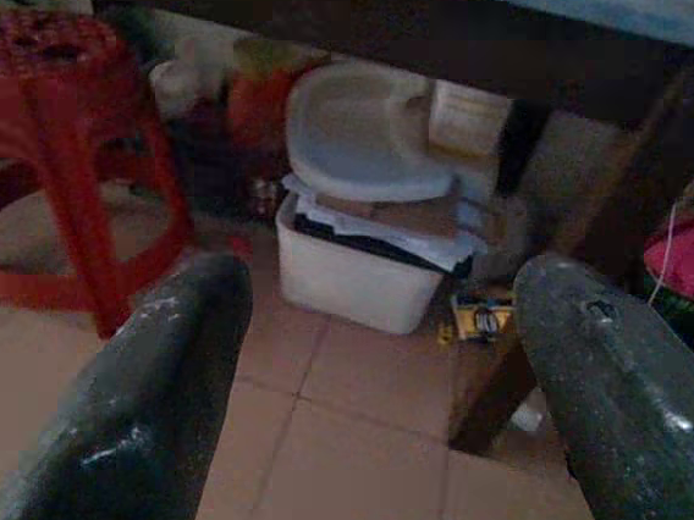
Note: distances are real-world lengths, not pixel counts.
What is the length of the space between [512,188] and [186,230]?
0.693 m

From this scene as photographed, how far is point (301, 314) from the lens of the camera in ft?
3.107

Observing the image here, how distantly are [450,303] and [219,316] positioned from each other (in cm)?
94.9

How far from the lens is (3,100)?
23.51 inches

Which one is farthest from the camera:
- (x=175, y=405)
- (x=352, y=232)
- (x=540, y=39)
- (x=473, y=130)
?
(x=473, y=130)

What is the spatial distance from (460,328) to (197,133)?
0.645 metres

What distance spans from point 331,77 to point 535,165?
1.534ft

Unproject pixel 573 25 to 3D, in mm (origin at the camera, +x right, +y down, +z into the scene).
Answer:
(166, -172, 359)

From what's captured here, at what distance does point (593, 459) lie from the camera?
70 mm

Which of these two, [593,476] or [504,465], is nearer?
[593,476]

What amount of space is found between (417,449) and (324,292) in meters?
0.308

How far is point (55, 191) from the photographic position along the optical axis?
2.187ft

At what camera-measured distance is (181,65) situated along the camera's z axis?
37.96 inches

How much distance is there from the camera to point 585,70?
37.9 cm

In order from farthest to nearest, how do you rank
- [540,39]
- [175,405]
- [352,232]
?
[352,232] → [540,39] → [175,405]

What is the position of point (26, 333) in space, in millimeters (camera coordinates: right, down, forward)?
(-540, 124, 846)

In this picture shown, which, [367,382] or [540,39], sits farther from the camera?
[367,382]

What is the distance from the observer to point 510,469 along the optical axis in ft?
2.652

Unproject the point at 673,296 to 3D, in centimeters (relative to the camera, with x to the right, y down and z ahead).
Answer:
(54.9, 6.1, 82.7)

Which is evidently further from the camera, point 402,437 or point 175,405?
point 402,437

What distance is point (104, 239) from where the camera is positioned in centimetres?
74.9

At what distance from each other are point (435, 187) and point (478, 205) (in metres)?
0.097

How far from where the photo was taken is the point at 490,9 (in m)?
0.365
